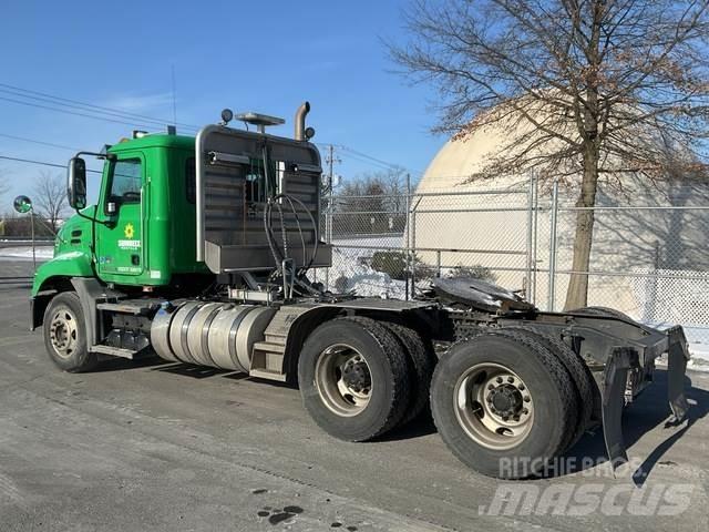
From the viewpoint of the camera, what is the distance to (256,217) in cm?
769

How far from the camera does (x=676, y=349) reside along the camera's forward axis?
18.7ft

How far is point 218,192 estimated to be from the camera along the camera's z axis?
7168mm

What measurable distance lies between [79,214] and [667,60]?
30.2 ft

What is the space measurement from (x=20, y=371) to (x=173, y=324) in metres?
2.55

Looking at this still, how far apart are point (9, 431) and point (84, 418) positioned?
2.15 ft

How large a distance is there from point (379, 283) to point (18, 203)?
7.77m

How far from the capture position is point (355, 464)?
4.93 metres

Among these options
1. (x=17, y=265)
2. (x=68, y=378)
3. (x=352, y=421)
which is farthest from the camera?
(x=17, y=265)

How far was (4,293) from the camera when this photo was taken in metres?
18.5

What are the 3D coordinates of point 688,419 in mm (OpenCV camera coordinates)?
(3210, 1475, 6195)

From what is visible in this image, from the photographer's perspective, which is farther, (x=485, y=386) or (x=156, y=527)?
(x=485, y=386)

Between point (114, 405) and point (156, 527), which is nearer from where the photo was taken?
point (156, 527)

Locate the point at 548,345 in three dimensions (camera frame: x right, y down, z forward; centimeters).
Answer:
(143, 58, 473)

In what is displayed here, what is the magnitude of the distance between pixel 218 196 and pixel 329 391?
8.81ft

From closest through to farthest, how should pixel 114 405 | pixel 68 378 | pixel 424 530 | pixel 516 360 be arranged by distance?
pixel 424 530, pixel 516 360, pixel 114 405, pixel 68 378

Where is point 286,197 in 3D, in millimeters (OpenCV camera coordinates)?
(-825, -825, 7805)

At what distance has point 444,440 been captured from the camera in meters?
4.97

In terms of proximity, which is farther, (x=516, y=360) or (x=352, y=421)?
(x=352, y=421)

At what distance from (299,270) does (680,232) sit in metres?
12.8

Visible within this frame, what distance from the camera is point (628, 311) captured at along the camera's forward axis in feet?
46.5

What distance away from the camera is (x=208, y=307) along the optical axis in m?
7.17

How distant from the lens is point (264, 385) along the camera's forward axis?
24.8ft
